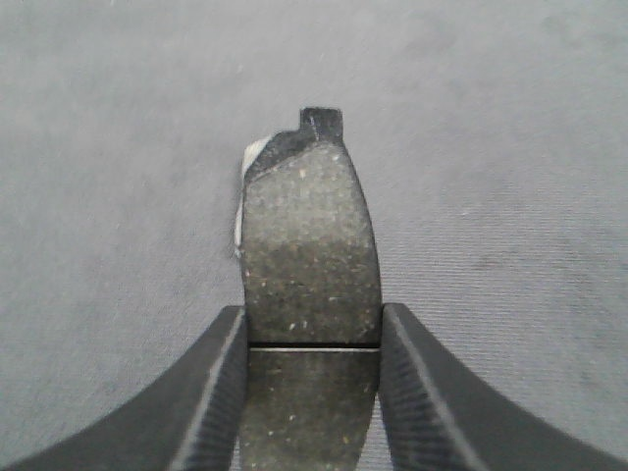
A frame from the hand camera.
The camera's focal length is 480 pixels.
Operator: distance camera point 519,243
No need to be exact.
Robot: Roughly 0.32 m.
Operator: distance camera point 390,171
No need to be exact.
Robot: Roughly 0.35 m.
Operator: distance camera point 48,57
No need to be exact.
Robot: Roughly 0.45 m.
